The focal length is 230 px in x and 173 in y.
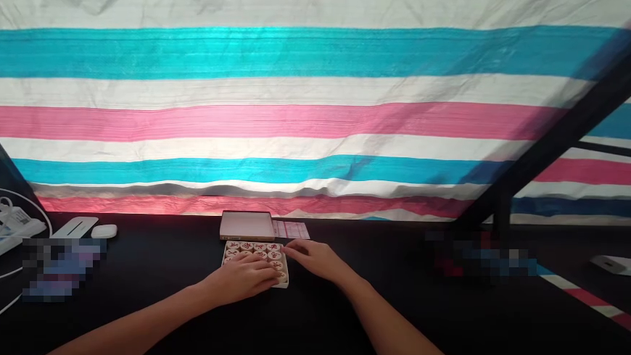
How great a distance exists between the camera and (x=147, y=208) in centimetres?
48.9

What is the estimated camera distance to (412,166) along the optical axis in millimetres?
604

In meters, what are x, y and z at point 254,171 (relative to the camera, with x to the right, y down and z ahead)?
(-0.130, -0.021, 0.511)

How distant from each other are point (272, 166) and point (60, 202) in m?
0.544

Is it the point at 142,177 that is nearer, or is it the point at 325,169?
the point at 142,177

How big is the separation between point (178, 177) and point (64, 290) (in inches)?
13.82

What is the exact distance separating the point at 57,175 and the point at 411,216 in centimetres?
91.3

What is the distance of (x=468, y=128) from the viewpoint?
0.578m

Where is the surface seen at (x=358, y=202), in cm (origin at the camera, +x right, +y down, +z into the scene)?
(9.9, 8.4, 64.9)

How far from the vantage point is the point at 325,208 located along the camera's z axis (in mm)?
634

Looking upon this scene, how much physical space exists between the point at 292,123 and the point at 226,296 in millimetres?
410

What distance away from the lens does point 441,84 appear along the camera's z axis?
0.549 m

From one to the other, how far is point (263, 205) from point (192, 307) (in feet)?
1.164

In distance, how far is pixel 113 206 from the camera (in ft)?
1.484

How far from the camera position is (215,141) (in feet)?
1.452

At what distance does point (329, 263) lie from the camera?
1.288 ft

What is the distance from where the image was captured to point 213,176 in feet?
1.586

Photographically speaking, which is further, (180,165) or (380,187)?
(380,187)

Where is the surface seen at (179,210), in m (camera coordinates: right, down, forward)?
(-0.337, 0.102, 0.515)

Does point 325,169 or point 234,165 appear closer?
point 234,165

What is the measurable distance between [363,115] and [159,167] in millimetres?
419
